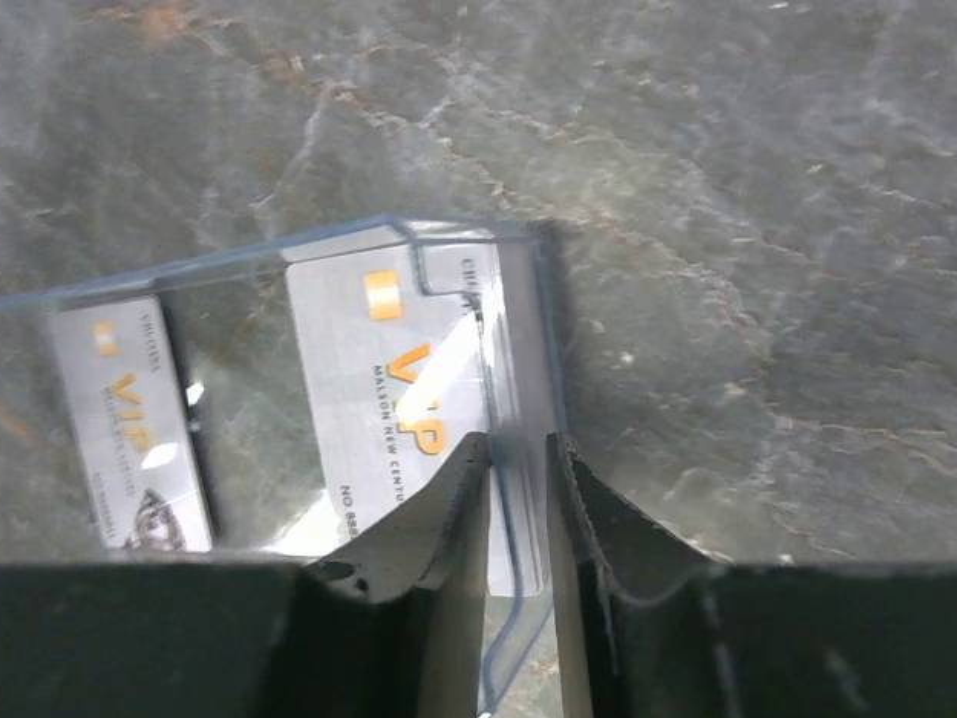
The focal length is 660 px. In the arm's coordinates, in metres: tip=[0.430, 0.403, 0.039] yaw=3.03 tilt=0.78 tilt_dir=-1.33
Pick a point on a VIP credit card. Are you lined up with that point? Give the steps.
VIP credit card: pixel (111, 336)
Spot straight below the gripper: (521, 444)
Gap right in the image ≈ -0.154 m
Gap up in the image ≈ 0.016 m
Image right, in the arm's axes = (cos(yaw), sin(yaw)) = (cos(3.03), sin(3.03)) = (-0.994, 0.111)
Image up, in the arm's axes = (-sin(yaw), cos(yaw)) = (-0.111, -0.994)
Move = gap right · image right + gap up · image up = -0.154 · (-0.994, 0.111) + 0.016 · (-0.111, -0.994) = (0.151, -0.033) m
Target = tip + move = (0.430, 0.403) + (0.151, -0.033) = (0.581, 0.370) m
Distance to move = √(0.151² + (-0.033)²) = 0.155 m
Lined up (within 0.02 m)? 0.155 ≥ 0.02, so no
